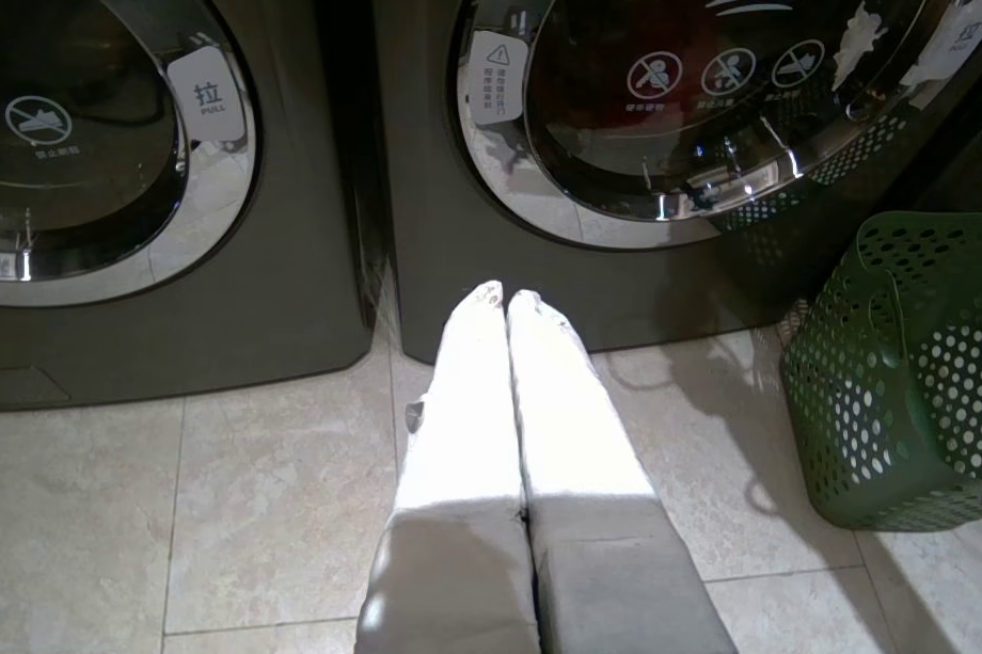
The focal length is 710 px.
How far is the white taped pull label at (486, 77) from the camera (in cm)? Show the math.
Real span ~ 5.2 cm
Edges: (466, 76), (522, 81)
Apparent span = sqrt((522 - 466)**2 + (81 - 76)**2) = 56 px
Depth = focal length * real span / apparent span = 710 * 5.2 / 56 = 65.9 cm
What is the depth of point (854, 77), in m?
0.720
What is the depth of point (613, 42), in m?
0.648
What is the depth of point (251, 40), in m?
0.613
